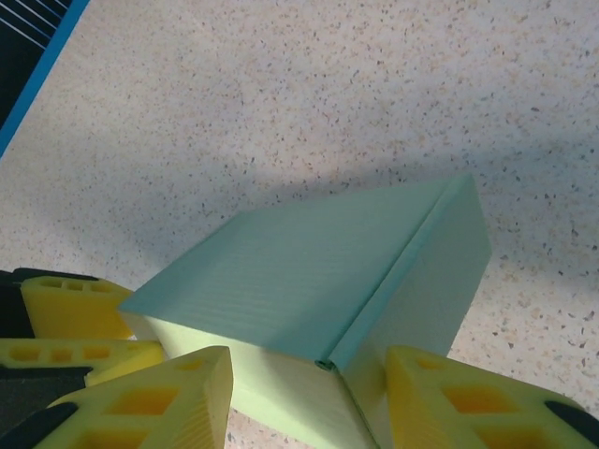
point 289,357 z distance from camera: 95 mm
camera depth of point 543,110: 208 mm
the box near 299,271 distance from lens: 131 mm
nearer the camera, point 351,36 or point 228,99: point 351,36
